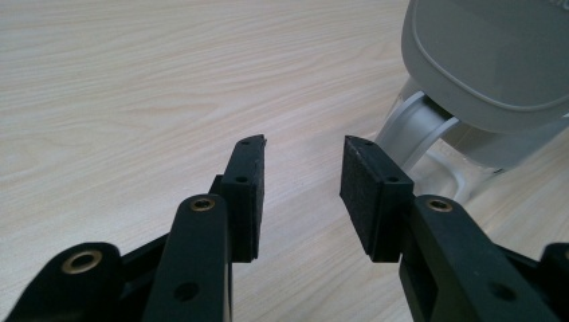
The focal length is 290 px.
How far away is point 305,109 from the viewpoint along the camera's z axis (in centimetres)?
25.8

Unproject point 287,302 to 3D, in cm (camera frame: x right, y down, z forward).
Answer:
(0.2, 7.5, 15.5)

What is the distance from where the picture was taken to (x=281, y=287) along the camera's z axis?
0.159 m

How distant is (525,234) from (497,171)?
0.101 metres

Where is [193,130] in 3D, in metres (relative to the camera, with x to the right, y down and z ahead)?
(-0.068, -0.023, 0.220)

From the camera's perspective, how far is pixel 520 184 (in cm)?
24.5

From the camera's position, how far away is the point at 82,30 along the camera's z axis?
27.7 centimetres

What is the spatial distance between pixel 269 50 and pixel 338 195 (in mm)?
185

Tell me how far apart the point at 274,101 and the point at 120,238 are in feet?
0.523

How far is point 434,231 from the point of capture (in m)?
0.065

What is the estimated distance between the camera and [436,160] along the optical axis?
0.808 feet

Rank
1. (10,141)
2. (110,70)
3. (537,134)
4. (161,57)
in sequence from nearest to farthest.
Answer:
(537,134) < (10,141) < (110,70) < (161,57)

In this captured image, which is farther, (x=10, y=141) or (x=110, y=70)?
(x=110, y=70)

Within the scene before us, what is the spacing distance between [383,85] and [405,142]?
18.7 centimetres

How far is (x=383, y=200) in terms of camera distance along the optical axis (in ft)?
0.267

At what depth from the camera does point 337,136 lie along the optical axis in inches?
9.58

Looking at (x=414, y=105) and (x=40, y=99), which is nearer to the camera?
(x=414, y=105)

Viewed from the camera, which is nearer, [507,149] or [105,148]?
[507,149]

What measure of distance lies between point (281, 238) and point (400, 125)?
3.70 inches

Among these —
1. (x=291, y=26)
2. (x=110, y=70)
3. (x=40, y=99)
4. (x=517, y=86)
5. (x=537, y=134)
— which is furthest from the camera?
(x=291, y=26)

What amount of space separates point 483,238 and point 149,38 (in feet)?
1.043

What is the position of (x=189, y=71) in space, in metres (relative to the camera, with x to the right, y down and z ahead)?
(-0.086, -0.081, 0.264)

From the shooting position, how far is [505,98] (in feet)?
0.376
